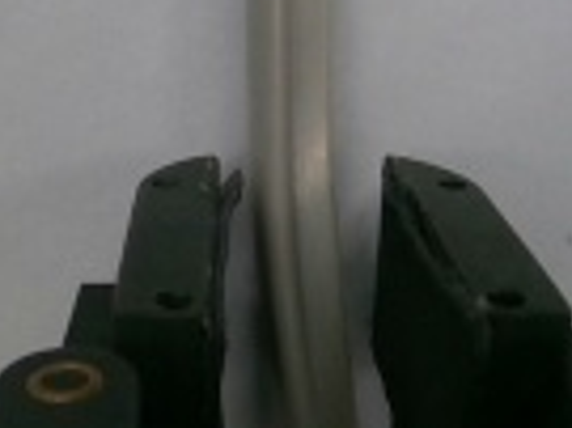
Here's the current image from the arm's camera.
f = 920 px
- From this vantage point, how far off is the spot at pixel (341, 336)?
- 9.1 cm
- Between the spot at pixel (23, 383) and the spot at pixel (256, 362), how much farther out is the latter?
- 2.7 cm
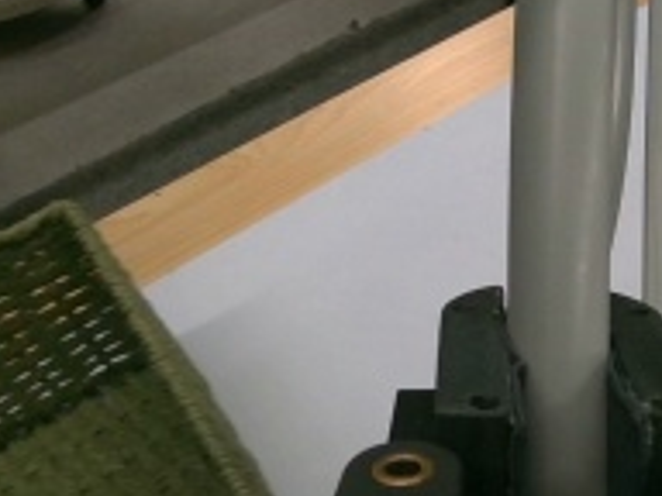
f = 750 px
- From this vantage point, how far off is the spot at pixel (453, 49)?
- 60.8 cm
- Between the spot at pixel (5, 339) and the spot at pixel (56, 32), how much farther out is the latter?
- 142.4 cm
